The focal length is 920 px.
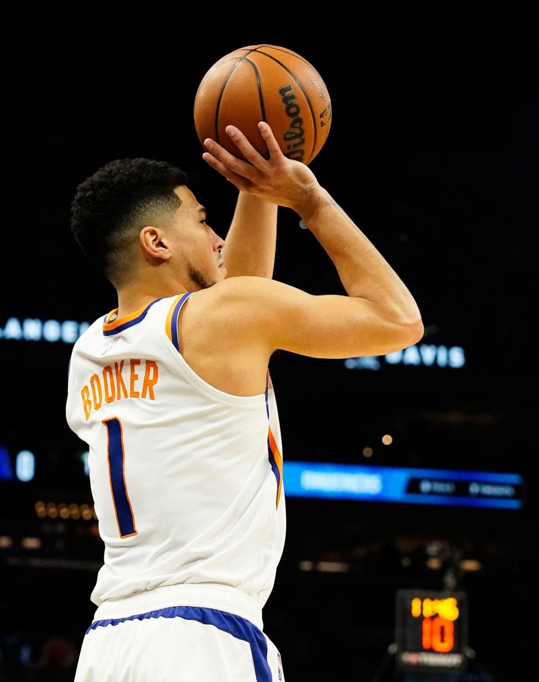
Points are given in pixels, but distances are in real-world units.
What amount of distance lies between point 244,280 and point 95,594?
79 centimetres

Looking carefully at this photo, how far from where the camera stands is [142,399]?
6.81ft

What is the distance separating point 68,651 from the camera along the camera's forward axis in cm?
1024

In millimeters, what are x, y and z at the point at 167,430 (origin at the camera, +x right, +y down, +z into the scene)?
(-224, 196, 2029)

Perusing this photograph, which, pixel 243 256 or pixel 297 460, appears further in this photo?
pixel 297 460

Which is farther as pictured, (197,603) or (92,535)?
(92,535)

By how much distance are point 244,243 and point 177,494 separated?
3.17 feet

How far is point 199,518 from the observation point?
6.48 feet

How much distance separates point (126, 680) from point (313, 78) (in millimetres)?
1605

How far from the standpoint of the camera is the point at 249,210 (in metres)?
2.72

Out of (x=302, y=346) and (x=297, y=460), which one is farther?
(x=297, y=460)

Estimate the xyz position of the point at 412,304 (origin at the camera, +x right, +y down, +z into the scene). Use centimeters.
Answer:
(34, -9, 217)

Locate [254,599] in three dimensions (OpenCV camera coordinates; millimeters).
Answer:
(-32, 560, 1999)

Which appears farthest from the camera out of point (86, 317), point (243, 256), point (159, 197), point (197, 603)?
point (86, 317)

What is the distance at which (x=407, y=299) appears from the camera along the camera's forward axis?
2166mm

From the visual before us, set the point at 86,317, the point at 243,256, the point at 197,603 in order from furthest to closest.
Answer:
the point at 86,317 → the point at 243,256 → the point at 197,603

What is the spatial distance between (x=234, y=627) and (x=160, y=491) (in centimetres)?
33

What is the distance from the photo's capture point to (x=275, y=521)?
80.8 inches

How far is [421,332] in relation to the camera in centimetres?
219

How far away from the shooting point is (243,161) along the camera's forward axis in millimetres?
2293

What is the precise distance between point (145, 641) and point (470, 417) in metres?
14.2

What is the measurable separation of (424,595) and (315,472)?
611 cm

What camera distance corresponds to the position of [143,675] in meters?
1.85
